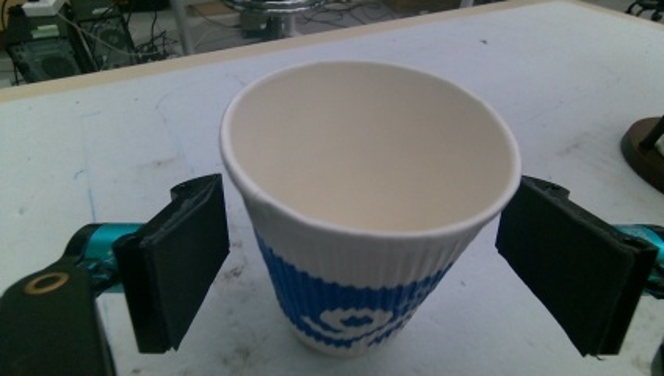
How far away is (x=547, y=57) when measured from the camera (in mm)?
366

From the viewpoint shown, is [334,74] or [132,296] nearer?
[132,296]

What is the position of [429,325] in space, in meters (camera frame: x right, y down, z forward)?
(0.043, 0.061, 0.150)

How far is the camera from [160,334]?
2.72 inches

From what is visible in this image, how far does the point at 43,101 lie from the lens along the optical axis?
27.1cm

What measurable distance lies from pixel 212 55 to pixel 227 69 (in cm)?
3.8

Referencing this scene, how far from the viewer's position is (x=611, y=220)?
0.198 m

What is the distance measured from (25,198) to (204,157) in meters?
0.101

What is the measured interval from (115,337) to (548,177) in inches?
10.10

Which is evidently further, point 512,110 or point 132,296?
point 512,110

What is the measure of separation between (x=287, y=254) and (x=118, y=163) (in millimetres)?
195

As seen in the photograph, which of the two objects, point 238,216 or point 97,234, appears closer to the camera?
point 97,234

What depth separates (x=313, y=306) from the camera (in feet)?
0.330

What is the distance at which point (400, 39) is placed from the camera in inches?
15.14

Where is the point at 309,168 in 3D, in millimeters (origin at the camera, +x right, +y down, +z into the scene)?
(-8, -7, 116)

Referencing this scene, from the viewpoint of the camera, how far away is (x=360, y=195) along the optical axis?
12.5 cm

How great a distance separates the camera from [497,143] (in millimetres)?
90

